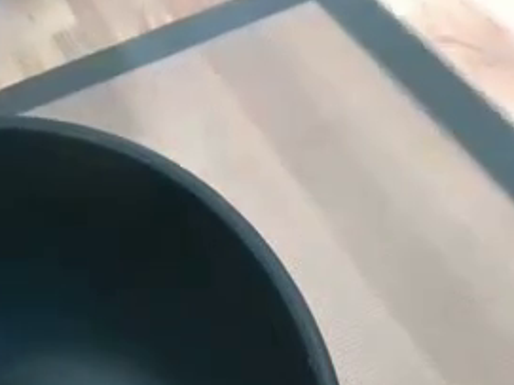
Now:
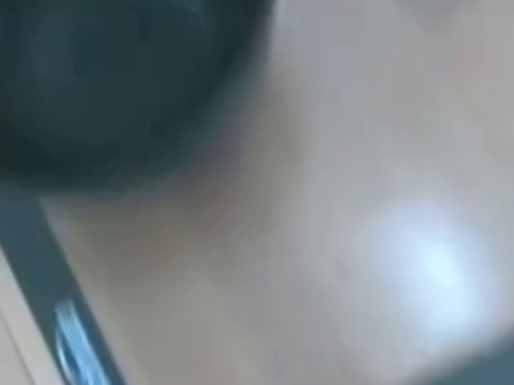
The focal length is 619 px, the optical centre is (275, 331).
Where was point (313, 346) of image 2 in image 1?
out of view
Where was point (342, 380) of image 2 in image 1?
out of view
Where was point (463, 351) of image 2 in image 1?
out of view
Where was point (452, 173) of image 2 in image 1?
out of view
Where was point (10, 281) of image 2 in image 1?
out of view
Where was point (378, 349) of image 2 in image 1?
out of view
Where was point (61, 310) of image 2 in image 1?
out of view
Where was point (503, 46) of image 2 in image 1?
out of view
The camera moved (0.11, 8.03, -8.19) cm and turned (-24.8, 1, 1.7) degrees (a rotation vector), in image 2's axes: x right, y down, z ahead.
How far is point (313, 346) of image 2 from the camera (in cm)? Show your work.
Same point in image 1: out of view, so can't triangulate
Depth ~ 25.2 cm
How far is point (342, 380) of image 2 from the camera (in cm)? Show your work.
Same point in image 1: out of view, so can't triangulate
Depth ~ 24.9 cm
